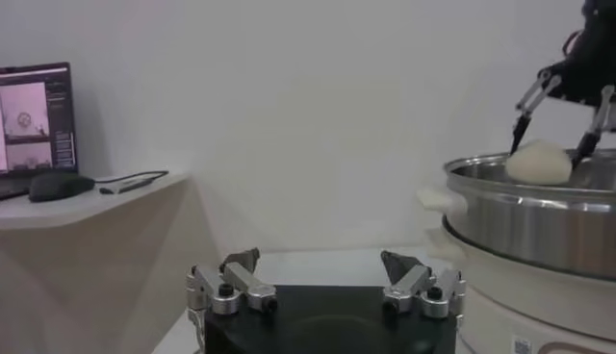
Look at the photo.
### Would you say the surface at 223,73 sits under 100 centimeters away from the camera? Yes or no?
Yes.

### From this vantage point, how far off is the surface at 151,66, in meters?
0.704 meters.

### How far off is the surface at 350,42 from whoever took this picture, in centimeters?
65.4 centimeters.

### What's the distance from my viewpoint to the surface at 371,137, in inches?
26.8 inches.

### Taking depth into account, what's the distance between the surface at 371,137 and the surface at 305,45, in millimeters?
237 millimeters.

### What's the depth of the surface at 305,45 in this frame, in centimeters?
66.4 centimeters.

